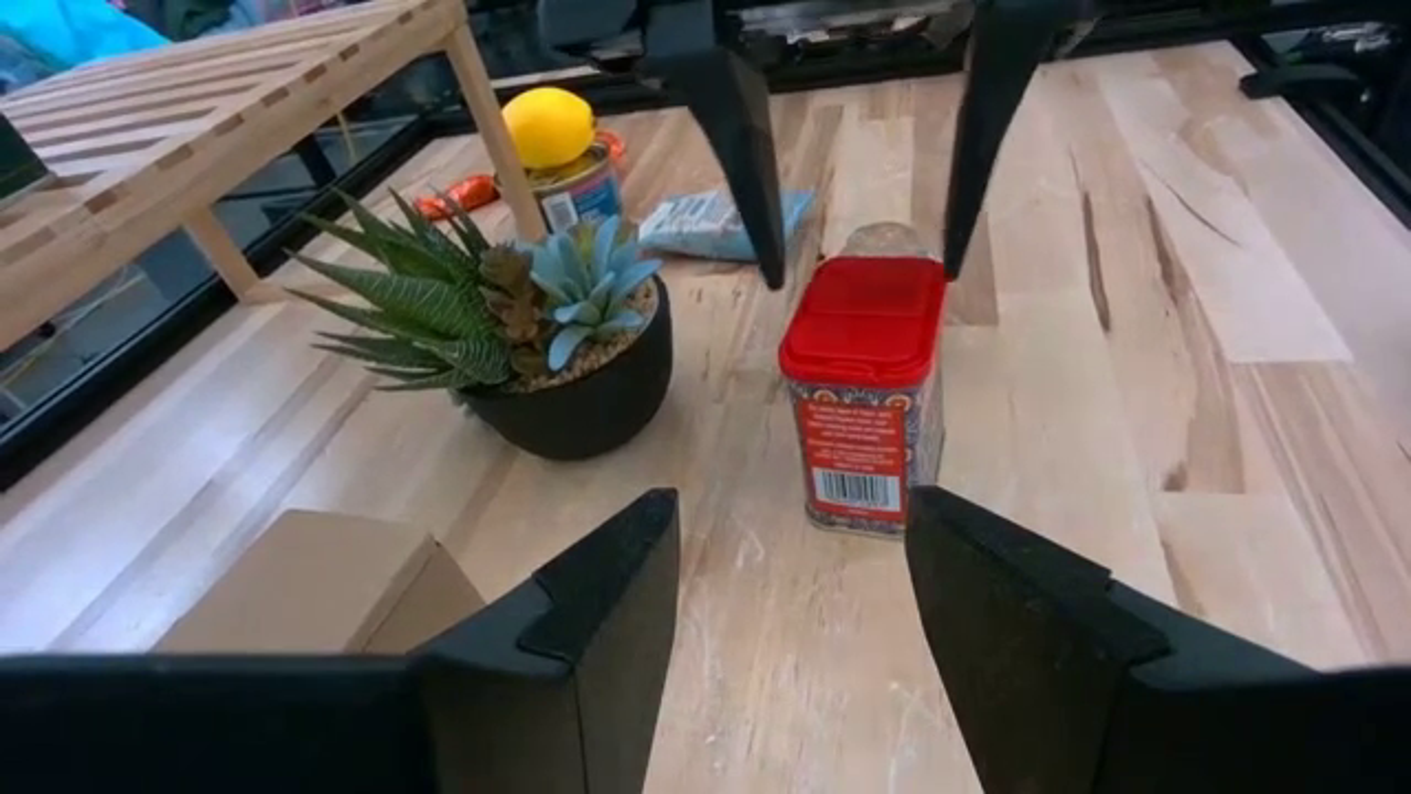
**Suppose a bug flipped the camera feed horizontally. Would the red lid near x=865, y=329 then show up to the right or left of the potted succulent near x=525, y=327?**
left

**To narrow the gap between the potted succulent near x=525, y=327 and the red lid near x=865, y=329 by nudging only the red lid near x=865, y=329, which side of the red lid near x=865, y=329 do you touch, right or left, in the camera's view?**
right

